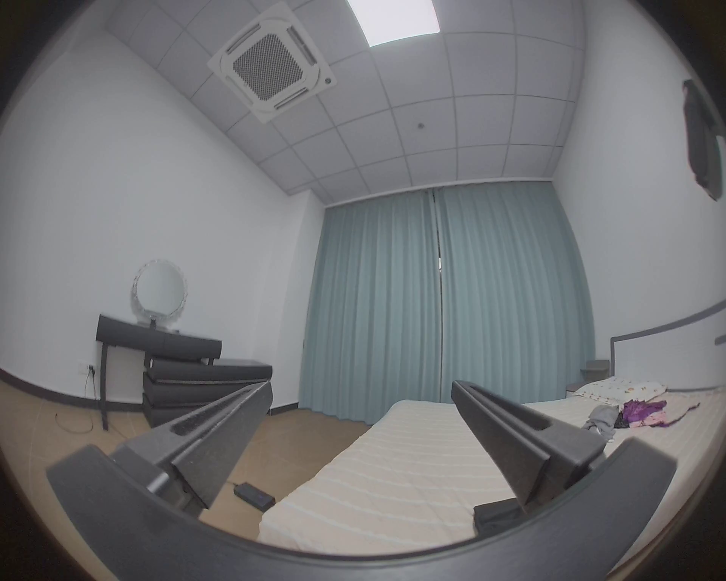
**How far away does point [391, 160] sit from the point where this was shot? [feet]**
6.7 ft

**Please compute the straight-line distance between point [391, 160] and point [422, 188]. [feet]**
1.9 ft

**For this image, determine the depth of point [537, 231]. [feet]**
5.6 ft

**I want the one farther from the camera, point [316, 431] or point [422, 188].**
point [422, 188]

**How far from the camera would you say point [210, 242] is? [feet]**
5.4 ft

